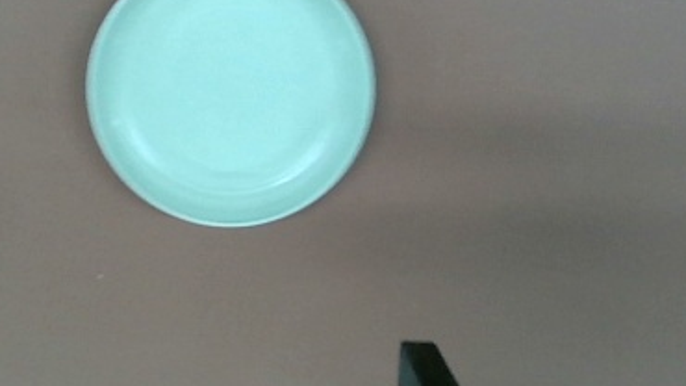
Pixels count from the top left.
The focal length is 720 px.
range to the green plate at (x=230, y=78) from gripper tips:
36 cm.
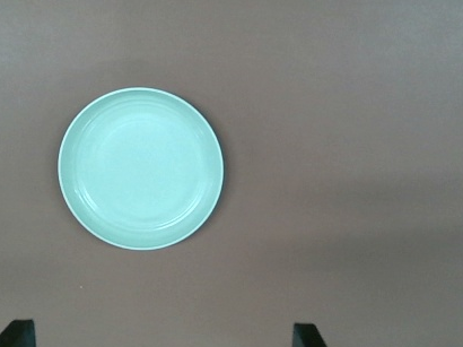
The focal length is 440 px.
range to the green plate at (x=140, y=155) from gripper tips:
39 cm.
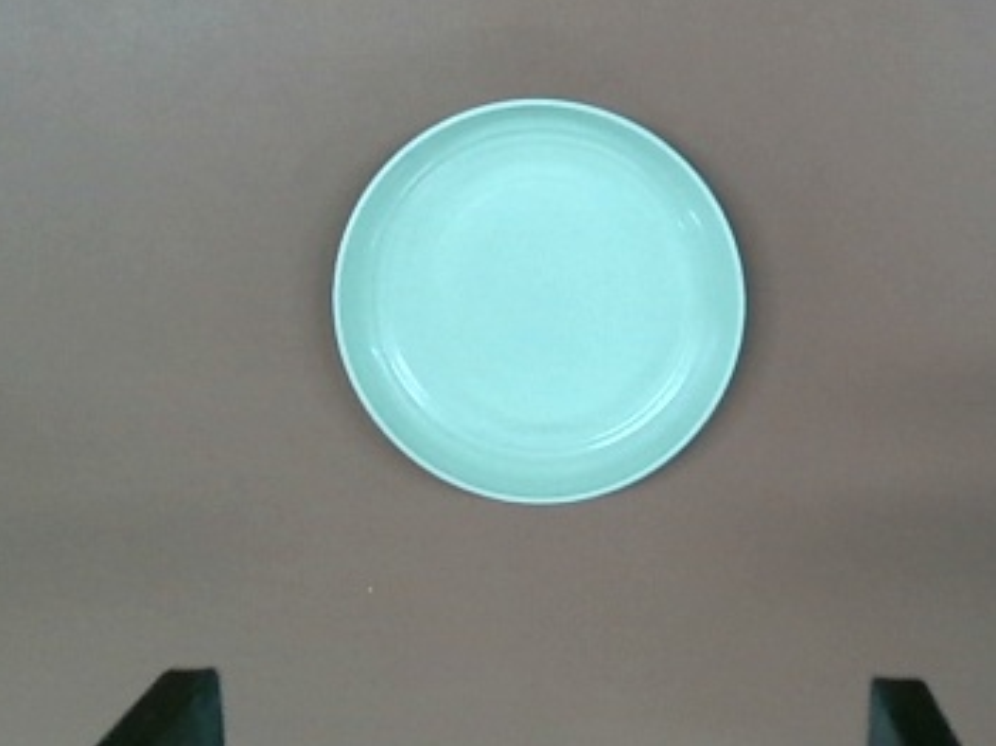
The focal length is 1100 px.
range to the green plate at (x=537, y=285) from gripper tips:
39 cm.
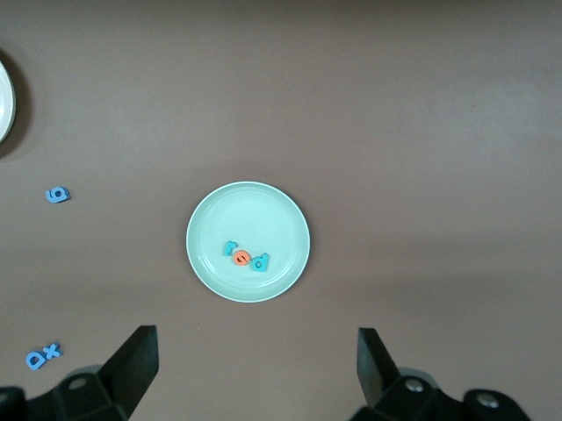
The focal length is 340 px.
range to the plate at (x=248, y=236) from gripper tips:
40 cm.
